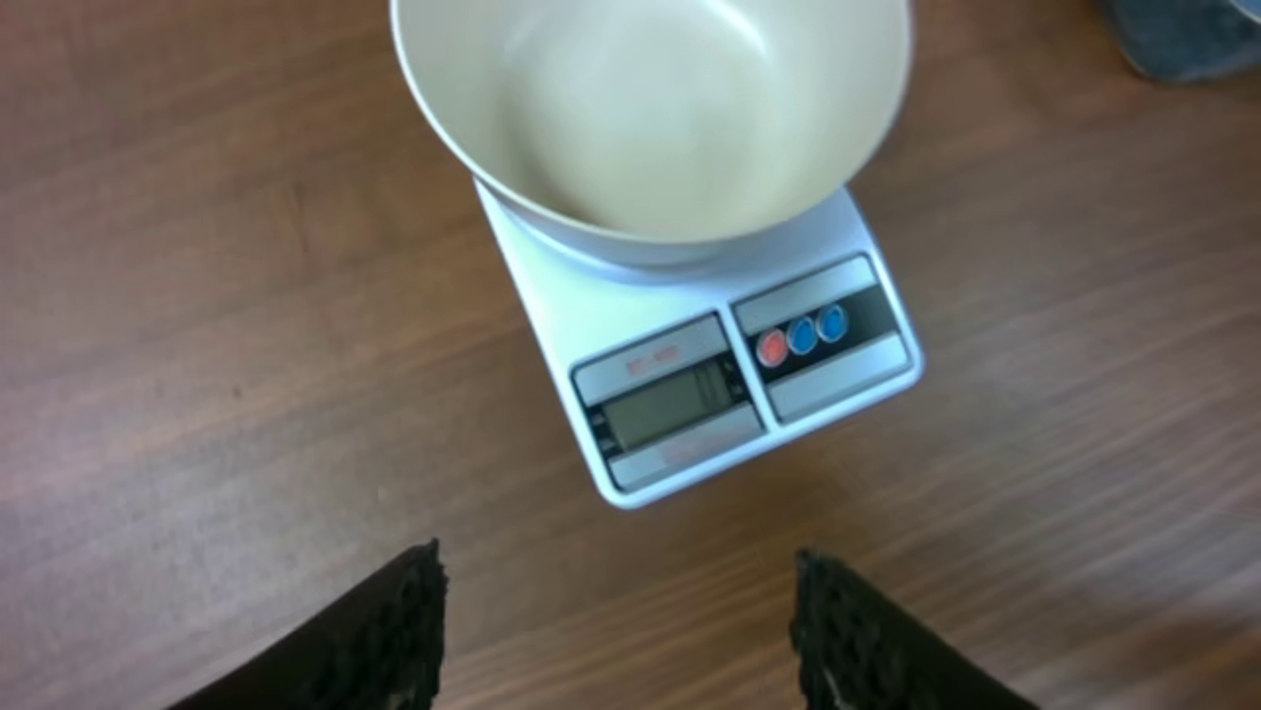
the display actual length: 5 cm.
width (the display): 2 cm.
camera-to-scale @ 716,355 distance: 27 cm.
